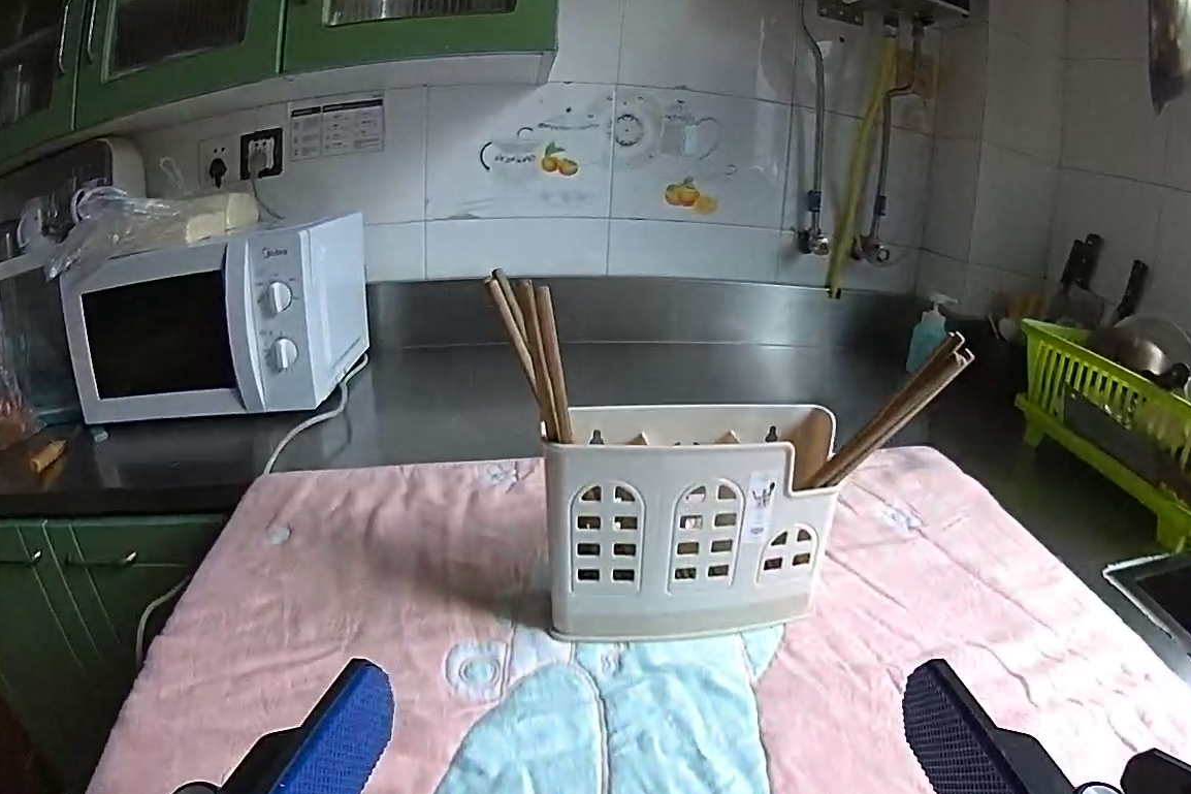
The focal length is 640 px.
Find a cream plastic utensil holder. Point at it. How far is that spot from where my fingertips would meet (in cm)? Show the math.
Where the fingertips would meet: pixel (647, 651), depth ≈ 13.1 cm
Cream plastic utensil holder: pixel (690, 532), depth ≈ 39.5 cm
Ahead = object depth − fingertip depth = 39.5 − 13.1 = 26.4 cm
Right of the fingertips ≈ 2.7 cm
Down from the fingertips ≈ -0.5 cm
Straight-line distance = √(ahead² + right² + down²) = √(26.4² + 2.7² + (-0.5)²) = 26.5 cm
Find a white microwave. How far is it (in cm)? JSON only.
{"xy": [249, 322], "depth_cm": 68.0}
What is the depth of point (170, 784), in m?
0.26
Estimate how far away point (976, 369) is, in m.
1.09
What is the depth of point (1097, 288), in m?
0.97
